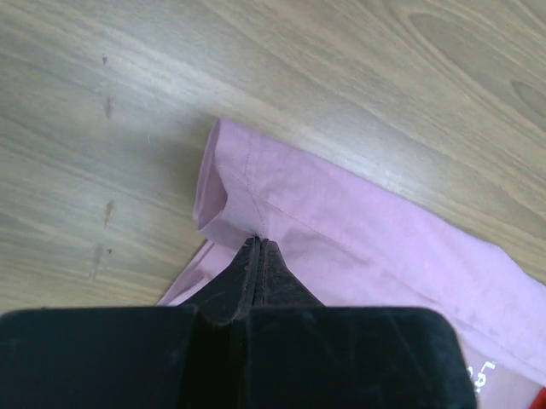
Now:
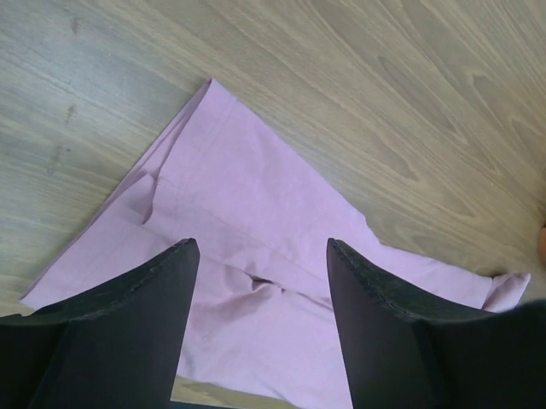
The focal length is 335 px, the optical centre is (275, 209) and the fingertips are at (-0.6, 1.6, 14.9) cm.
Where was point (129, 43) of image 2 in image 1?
[170, 118]
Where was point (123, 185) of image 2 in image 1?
[177, 284]
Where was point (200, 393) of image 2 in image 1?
out of view
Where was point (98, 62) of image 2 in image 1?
[136, 148]
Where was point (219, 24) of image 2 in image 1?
[284, 76]
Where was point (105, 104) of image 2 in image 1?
[147, 195]
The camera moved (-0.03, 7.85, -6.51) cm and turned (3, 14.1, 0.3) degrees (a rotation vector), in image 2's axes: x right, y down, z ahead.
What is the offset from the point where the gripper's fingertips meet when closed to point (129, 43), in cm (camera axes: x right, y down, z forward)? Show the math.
Same point in image 1: (170, 118)
Lens distortion: small
With the camera's turn undone = (170, 118) rotated by (-3, -14.1, -0.3) degrees = (71, 128)
Shift in y = 128 − 43 = 85 px
Pixels from centre = 128 − 209 = -81 px
Depth = (focal length × move down − pixels from centre × move ahead) ÷ shift = (335 × 7.85 − (-81) × (-6.51)) ÷ 85 = (2629.75 − 527.31) ÷ 85 = 2102.44 ÷ 85 = 24.7 cm
Right of the camera ≈ -10.9 cm
Down from the camera ≈ -12.4 cm
Offset = (right, down, depth) − fingertips = (-10.9, -12.4, 24.7) − (-0.6, 1.6, 14.9) = (-10.3, -14.0, 9.8) cm
Would the fingertips close on that exact spot? no
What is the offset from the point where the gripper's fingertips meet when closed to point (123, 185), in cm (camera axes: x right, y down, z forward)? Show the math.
Same point in image 1: (177, 284)
Lens distortion: small
With the camera's turn undone = (177, 284) rotated by (-3, -14.1, -0.3) degrees = (77, 313)
Shift in y = 313 − 185 = 128 px
Pixels from centre = 313 − 209 = 104 px
Depth = (focal length × move down − pixels from centre × move ahead) ÷ shift = (335 × 7.85 − 104 × (-6.51)) ÷ 128 = (2629.75 − (-677.04)) ÷ 128 = 3306.79 ÷ 128 = 25.8 cm
Right of the camera ≈ -11.9 cm
Down from the camera ≈ -1.9 cm
Offset = (right, down, depth) − fingertips = (-11.9, -1.9, 25.8) − (-0.6, 1.6, 14.9) = (-11.3, -3.5, 10.9) cm
Would the fingertips close on that exact spot? no
